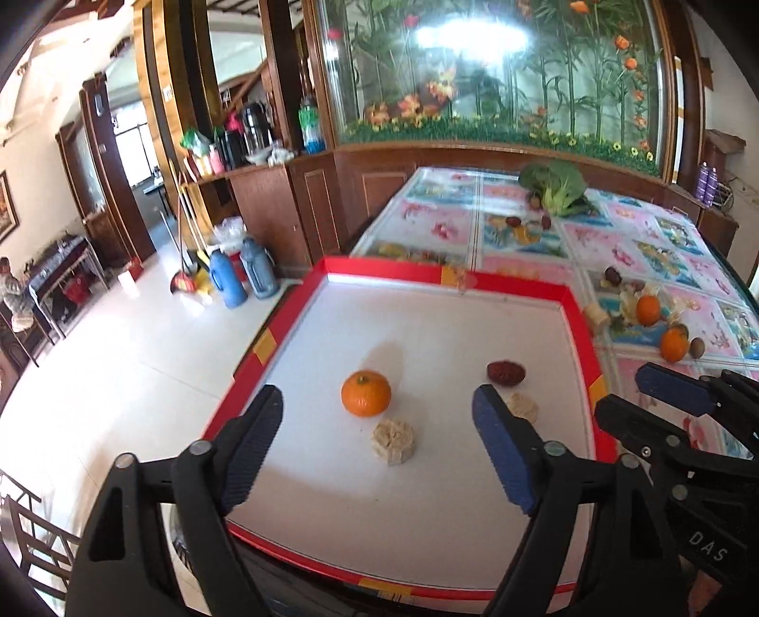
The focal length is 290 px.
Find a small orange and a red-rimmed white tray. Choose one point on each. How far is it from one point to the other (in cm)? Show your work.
Small orange: pixel (365, 393), depth: about 17.9 cm
Red-rimmed white tray: pixel (430, 526), depth: about 13.4 cm
Gap across the image: about 8.2 cm
Depth gap = 17.9 - 13.4 = 4.5 cm
Distance = sqrt(gap across the image^2 + depth gap^2) = sqrt(8.2^2 + 4.5^2) = 9.4 cm
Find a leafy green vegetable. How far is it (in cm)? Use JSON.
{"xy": [559, 185], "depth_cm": 40.6}
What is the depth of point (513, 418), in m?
0.083
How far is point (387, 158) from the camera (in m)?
1.270
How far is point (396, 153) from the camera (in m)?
1.237
